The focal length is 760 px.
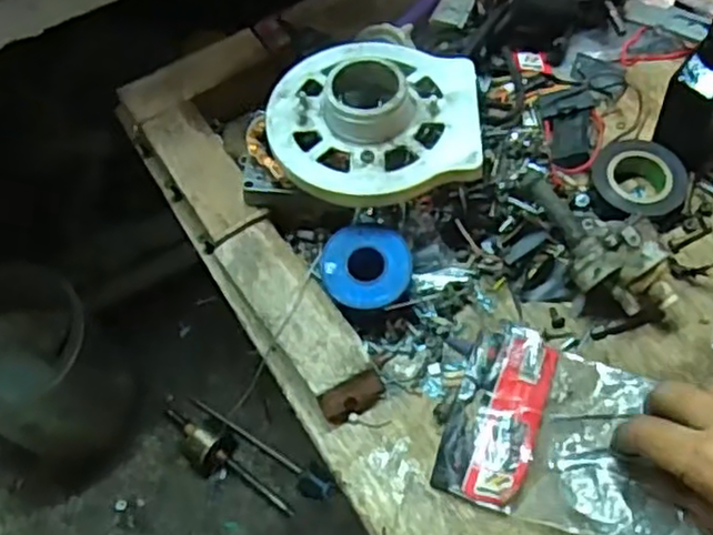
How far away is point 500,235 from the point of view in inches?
18.55

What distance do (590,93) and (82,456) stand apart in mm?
601

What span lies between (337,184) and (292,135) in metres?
0.04

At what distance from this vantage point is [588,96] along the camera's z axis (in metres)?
0.52

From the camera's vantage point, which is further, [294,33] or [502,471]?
[294,33]

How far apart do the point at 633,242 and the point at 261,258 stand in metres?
0.22

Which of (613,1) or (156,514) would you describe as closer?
(613,1)

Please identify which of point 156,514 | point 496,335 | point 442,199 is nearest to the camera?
point 496,335

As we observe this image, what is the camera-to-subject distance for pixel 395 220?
1.634ft

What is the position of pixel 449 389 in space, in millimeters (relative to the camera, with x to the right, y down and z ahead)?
(54, 71, 439)

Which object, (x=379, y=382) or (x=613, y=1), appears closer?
(x=379, y=382)

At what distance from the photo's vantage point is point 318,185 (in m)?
0.44

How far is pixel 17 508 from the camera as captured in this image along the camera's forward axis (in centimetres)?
79.0

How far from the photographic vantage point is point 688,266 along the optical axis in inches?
18.15

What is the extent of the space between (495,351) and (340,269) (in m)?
0.10

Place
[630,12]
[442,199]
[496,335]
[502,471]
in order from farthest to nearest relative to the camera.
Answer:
1. [630,12]
2. [442,199]
3. [496,335]
4. [502,471]

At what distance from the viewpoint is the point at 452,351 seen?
17.79 inches

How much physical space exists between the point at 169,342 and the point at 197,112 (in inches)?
14.78

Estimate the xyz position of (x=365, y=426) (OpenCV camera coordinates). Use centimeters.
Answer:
(0.6, 9.1, 43.8)

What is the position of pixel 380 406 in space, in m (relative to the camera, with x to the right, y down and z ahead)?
(0.014, 0.081, 0.443)

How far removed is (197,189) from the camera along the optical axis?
1.625 feet

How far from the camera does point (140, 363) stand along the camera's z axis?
82.9 centimetres

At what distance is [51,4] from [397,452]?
0.40m
